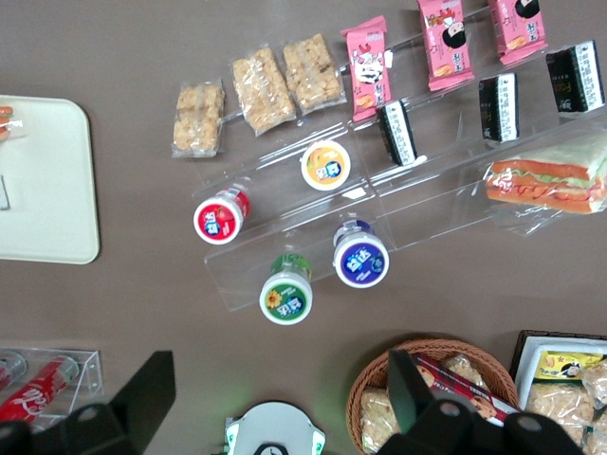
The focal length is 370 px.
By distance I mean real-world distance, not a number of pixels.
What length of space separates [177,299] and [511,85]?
0.590 m

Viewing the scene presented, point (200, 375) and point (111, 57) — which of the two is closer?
point (111, 57)

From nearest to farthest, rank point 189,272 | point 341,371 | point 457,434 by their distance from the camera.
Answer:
point 457,434 → point 189,272 → point 341,371

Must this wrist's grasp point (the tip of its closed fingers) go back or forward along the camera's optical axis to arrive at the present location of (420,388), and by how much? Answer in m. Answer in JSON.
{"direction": "back", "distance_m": 0.047}

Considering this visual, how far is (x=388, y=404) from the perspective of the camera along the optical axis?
24.61 inches

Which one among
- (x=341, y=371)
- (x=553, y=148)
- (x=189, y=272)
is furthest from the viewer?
(x=341, y=371)

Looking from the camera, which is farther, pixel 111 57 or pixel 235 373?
pixel 235 373

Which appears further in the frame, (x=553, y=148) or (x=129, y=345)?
(x=129, y=345)

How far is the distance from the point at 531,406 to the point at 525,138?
47.4 cm

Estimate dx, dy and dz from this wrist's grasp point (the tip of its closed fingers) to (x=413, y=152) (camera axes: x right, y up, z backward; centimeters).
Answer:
(13.5, 14.3, -27.5)

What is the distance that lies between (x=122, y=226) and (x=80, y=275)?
4.97 inches

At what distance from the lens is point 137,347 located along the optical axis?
67.1 centimetres

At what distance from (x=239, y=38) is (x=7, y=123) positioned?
39.1cm

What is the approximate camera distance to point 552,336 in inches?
25.14

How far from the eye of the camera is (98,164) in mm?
585

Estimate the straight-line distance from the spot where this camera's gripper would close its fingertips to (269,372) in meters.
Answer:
0.569

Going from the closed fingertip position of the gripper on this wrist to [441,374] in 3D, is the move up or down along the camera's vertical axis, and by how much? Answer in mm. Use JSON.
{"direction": "down", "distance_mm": 182}

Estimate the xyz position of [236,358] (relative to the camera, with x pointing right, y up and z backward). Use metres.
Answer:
(-0.131, -0.241, -0.672)

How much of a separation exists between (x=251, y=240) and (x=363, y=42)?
0.960 feet

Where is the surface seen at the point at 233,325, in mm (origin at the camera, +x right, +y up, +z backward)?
(-132, -175, -655)

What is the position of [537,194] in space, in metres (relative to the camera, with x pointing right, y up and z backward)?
(0.235, 0.034, -0.371)

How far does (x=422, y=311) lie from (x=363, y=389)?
0.565 ft

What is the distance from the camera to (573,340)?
61.4 centimetres

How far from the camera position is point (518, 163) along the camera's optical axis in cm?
38.3

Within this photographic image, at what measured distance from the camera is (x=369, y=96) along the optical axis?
1.598 feet

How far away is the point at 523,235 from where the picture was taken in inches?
23.41

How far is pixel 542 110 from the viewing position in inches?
21.18
